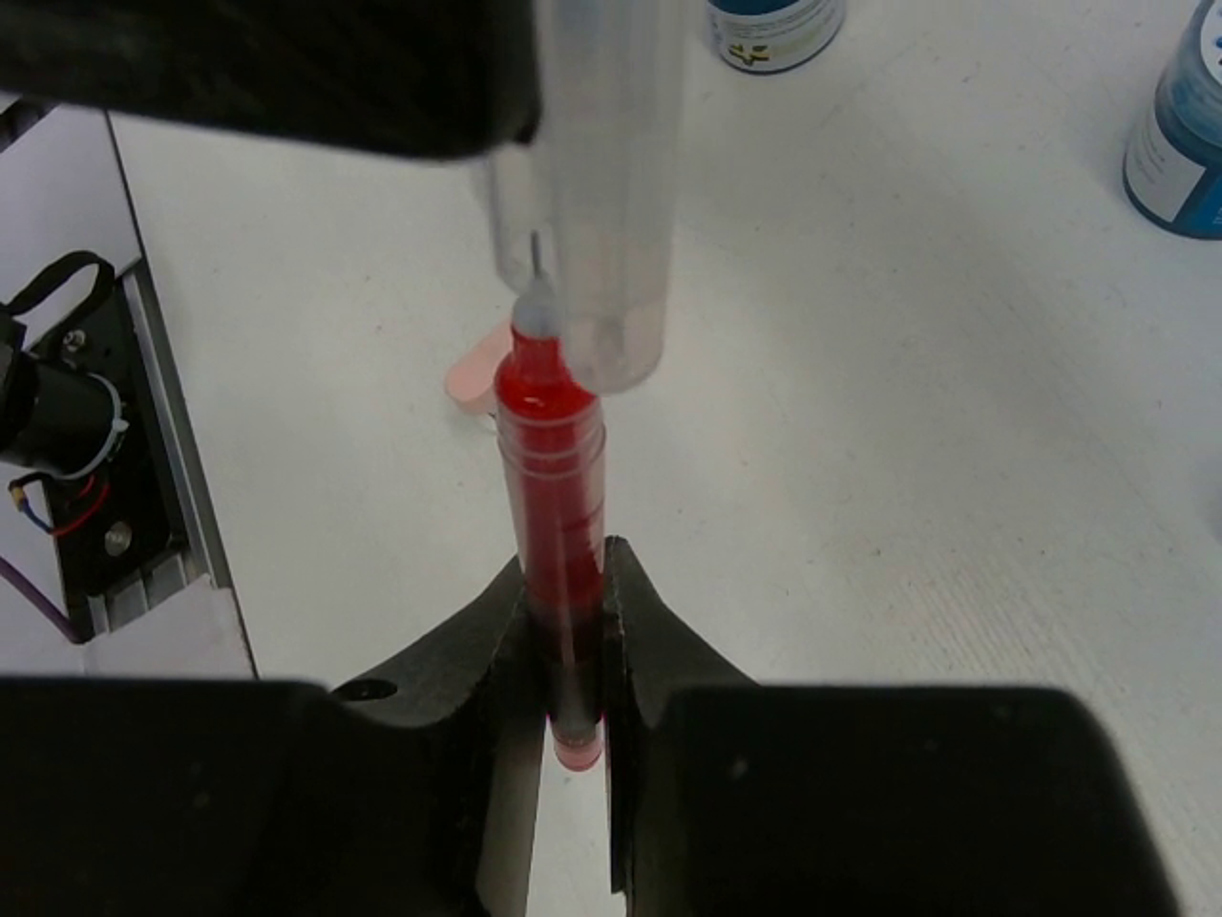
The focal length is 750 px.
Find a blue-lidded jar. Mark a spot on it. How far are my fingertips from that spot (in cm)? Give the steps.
Where the fingertips would meet: at (579, 553), depth ≈ 14.9 cm
Blue-lidded jar: at (760, 37), depth ≈ 34.3 cm
Ahead = object depth − fingertip depth = 34.3 − 14.9 = 19.4 cm
Right of the fingertips ≈ 7.5 cm
Down from the fingertips ≈ -21.6 cm
Distance = √(ahead² + right² + down²) = √(19.4² + 7.5² + (-21.6)²) = 30.0 cm
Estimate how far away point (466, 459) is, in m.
0.371
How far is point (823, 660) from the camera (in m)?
0.293
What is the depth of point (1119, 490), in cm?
27.3
